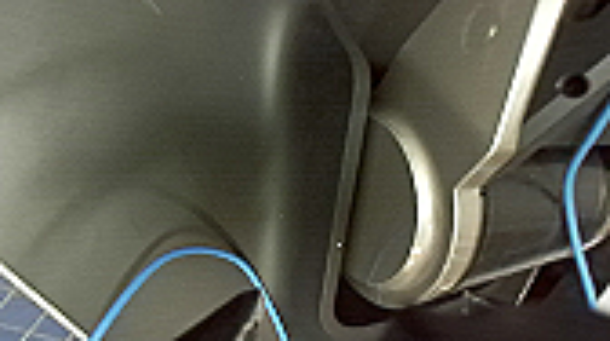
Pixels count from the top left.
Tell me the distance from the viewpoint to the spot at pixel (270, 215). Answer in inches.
8.0 in
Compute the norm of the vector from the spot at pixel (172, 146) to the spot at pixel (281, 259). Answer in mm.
96 mm
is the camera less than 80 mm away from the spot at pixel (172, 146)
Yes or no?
no
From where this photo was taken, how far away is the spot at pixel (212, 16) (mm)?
169 mm
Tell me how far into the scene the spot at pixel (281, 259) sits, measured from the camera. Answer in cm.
20.9 cm
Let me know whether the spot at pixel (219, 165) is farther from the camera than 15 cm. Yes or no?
yes
